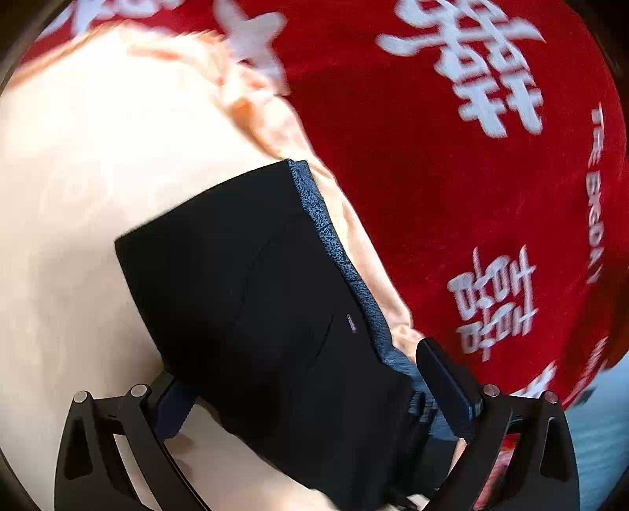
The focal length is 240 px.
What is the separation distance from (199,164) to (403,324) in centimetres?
27.9

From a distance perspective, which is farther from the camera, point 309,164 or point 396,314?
point 396,314

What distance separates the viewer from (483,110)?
150 mm

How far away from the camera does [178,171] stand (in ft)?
0.42

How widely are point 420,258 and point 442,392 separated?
0.656 feet

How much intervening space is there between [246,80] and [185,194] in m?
0.14

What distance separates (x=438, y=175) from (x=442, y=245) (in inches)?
3.12

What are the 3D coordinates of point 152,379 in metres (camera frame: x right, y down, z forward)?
(-0.086, 0.059, 0.095)

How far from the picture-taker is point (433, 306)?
289mm

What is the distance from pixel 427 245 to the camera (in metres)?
0.24

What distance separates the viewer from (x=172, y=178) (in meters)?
0.12

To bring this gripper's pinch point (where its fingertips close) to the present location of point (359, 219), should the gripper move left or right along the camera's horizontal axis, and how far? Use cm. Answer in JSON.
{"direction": "right", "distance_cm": 4.5}

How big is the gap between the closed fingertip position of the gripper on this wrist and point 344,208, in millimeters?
140

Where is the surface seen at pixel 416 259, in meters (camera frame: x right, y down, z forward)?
(0.114, -0.008, 0.256)

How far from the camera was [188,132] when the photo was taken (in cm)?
13.4

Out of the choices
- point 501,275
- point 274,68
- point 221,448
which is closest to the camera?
point 221,448

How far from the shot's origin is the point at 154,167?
0.12 meters

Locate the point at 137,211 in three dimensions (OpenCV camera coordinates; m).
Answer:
(-0.100, -0.031, 0.106)

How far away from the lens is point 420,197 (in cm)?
21.6

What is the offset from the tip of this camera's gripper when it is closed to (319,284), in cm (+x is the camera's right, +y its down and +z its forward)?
(0.3, -2.2, 4.3)

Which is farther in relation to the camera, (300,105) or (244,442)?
(300,105)

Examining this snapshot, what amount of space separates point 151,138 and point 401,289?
29.2 centimetres

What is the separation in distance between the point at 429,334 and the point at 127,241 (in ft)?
1.18

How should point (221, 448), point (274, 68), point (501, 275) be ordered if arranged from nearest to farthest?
point (221, 448) → point (274, 68) → point (501, 275)

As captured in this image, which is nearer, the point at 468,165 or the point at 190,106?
the point at 190,106

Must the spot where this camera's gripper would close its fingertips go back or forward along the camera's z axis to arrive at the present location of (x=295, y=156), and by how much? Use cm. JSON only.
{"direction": "forward", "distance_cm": 6.1}

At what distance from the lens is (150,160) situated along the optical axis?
11.3 cm
